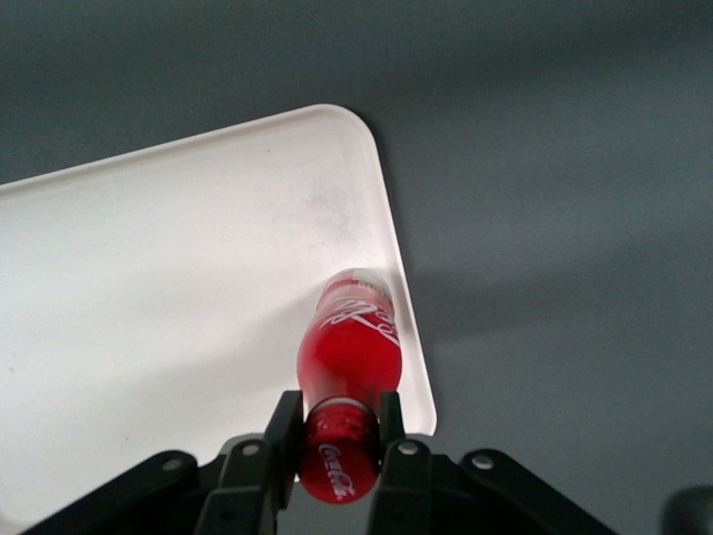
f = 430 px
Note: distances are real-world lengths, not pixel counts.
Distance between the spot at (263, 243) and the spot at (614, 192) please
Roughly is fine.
25 centimetres.

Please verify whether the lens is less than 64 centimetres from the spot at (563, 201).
Yes.

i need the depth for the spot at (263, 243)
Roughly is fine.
30 centimetres.

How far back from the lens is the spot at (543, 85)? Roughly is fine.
28 centimetres.

